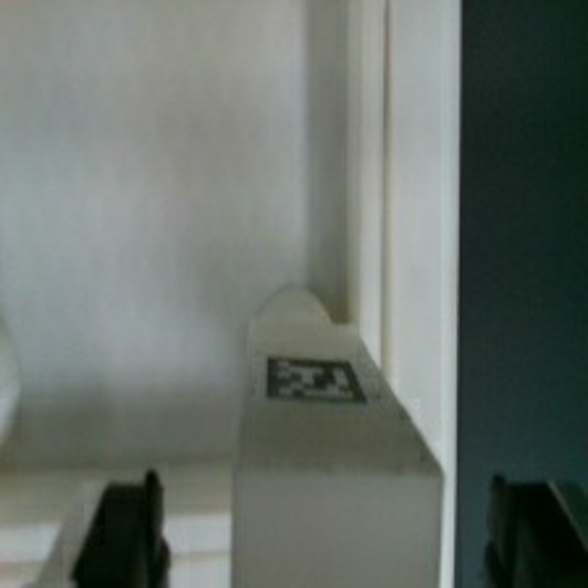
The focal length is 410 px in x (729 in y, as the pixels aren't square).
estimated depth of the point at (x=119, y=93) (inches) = 6
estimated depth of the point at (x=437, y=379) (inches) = 5
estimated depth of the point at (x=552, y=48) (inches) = 6
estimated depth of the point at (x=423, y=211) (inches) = 5
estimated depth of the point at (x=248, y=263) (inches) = 6
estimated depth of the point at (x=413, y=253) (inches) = 5
